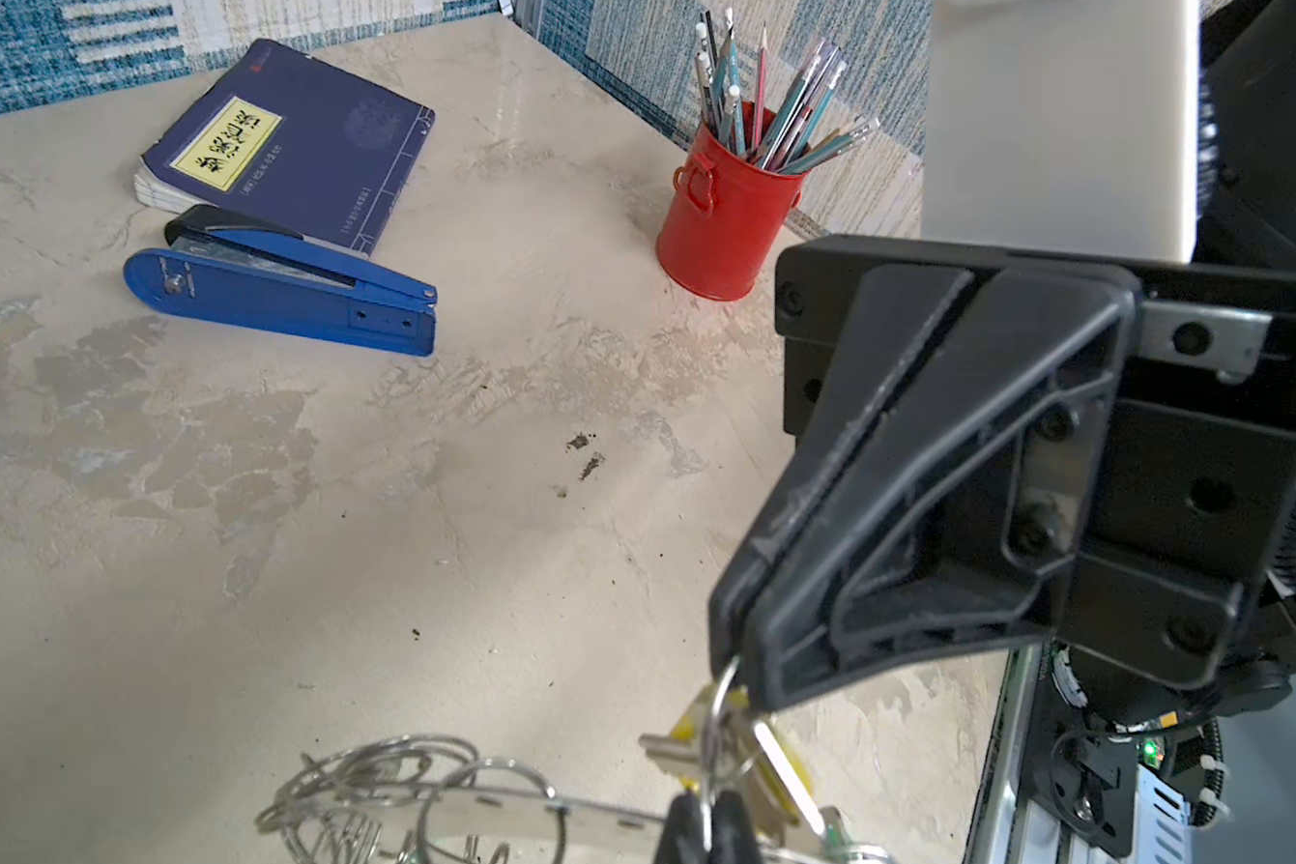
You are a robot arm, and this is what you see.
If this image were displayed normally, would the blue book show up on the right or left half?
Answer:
Left.
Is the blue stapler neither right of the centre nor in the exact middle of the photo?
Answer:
Yes.
